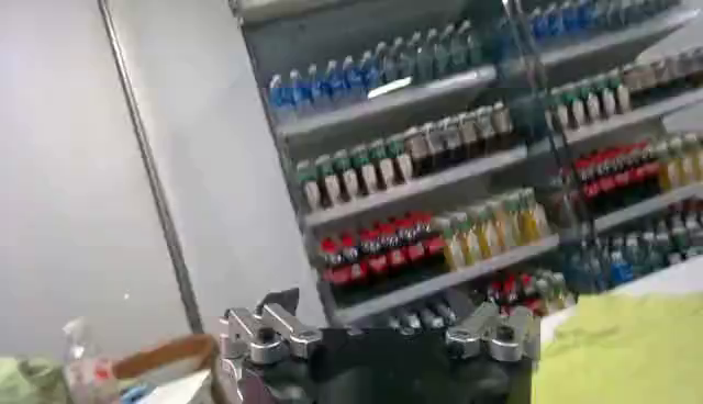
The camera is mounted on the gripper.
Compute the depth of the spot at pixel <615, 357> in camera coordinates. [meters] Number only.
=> 0.4
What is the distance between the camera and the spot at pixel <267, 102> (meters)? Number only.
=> 1.2
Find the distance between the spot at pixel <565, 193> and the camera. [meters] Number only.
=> 1.3
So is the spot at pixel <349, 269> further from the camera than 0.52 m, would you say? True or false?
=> true
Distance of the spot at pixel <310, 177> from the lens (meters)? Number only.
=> 1.3
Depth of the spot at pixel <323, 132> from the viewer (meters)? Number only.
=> 1.4
